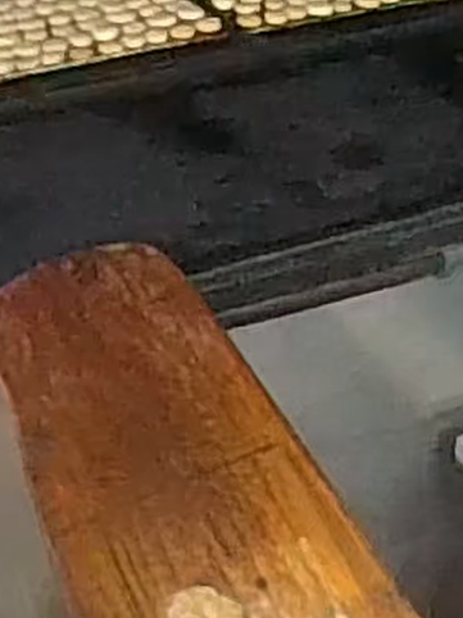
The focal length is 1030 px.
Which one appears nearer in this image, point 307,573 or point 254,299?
point 307,573

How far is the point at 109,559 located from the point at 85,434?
3.34 inches

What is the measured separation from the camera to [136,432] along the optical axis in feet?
2.17

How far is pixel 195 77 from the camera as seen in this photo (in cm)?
109.9

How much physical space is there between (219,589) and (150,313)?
0.654 feet

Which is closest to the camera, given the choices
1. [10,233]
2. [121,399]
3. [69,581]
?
[69,581]

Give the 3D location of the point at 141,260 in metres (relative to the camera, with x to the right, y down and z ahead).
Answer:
(-0.066, -0.035, 0.752)

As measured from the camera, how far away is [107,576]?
2.012ft

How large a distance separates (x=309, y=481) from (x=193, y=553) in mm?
91

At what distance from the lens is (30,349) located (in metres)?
0.69

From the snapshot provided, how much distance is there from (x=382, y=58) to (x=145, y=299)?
52.1cm

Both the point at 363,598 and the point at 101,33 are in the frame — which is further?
the point at 101,33

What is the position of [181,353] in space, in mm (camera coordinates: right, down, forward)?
(-34, 30, 704)

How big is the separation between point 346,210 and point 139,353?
22.7 centimetres

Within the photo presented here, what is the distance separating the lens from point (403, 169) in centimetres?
85.7

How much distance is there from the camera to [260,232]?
812mm

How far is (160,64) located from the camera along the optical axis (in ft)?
3.84

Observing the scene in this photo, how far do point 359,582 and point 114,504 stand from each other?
0.16 m

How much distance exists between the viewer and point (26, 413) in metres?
0.67

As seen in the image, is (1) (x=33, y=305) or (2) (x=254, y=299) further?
(2) (x=254, y=299)

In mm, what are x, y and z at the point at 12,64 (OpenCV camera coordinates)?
(-258, -287, 1206)

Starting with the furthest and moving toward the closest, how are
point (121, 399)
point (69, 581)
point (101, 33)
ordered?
1. point (101, 33)
2. point (121, 399)
3. point (69, 581)

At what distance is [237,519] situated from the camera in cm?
64.9
